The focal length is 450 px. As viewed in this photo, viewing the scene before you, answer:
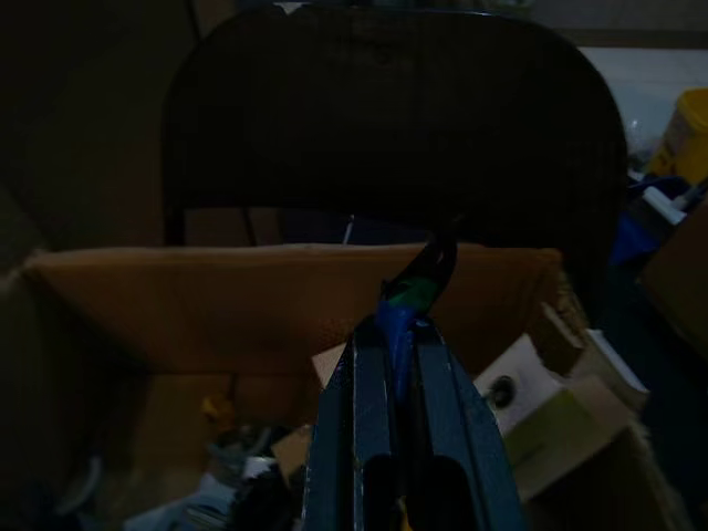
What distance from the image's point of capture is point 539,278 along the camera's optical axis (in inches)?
15.09

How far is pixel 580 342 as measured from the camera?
1.055ft

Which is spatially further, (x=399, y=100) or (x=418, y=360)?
(x=399, y=100)

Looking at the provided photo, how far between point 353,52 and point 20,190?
819 millimetres

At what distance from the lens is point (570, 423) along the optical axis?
0.982 ft

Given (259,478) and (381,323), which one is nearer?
(381,323)

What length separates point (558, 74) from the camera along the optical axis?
0.345 meters

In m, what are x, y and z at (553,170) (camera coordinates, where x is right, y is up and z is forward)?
(0.157, 0.072, 0.357)

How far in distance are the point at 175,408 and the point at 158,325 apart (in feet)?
0.339

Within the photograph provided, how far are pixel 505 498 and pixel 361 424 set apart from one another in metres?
0.023

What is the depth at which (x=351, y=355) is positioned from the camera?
0.295ft

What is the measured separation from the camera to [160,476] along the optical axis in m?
0.440

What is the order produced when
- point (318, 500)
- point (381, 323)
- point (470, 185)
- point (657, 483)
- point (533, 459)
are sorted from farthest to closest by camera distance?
point (470, 185) > point (533, 459) > point (657, 483) > point (381, 323) > point (318, 500)

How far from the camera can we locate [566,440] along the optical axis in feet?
0.981

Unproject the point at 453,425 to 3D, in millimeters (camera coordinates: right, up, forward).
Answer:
(16, -26, 73)

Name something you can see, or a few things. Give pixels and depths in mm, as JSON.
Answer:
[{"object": "thin blue-green scrap", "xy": [412, 290], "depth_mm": 101}]

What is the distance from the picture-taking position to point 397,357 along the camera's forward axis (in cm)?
8.8

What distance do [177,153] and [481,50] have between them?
294 mm
